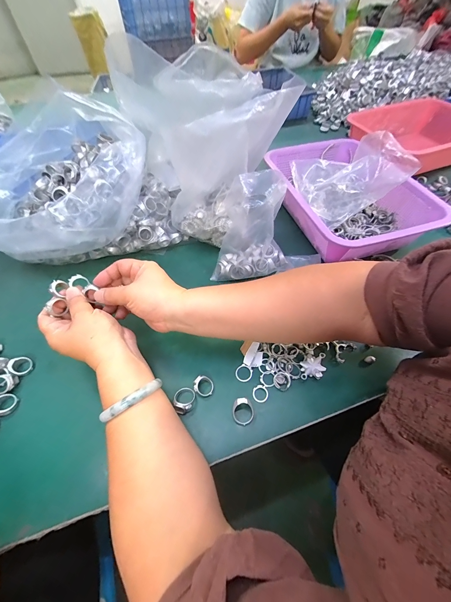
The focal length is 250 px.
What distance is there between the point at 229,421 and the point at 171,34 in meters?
2.674

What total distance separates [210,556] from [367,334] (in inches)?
9.30

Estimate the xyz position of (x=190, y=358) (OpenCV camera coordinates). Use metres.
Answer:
(-0.048, 0.079, 0.339)

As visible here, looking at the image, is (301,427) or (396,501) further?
(301,427)

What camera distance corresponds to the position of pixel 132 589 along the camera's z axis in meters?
0.187

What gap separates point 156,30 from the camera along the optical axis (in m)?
1.811

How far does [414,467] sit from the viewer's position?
0.634 feet

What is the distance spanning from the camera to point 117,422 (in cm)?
23.6

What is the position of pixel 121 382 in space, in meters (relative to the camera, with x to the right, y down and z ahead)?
(-0.104, 0.082, 0.249)

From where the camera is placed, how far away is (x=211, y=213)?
0.421 meters

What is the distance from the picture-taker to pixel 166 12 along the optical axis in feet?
5.733

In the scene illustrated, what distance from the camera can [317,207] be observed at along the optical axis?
0.450 metres

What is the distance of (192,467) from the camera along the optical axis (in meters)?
0.234

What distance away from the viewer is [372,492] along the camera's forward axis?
20.6 centimetres

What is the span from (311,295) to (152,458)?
0.217 metres

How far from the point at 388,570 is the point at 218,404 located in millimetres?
192

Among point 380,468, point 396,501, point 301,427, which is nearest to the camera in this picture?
point 396,501

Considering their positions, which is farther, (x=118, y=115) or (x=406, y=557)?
(x=118, y=115)

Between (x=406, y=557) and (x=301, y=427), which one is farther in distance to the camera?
(x=301, y=427)

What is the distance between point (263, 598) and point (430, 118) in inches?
42.52

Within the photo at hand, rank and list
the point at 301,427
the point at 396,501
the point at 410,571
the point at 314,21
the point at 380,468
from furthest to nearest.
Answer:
the point at 314,21
the point at 301,427
the point at 380,468
the point at 396,501
the point at 410,571

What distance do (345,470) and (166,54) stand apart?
9.318 ft

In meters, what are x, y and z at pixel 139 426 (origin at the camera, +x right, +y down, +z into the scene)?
(-0.080, 0.118, 0.232)
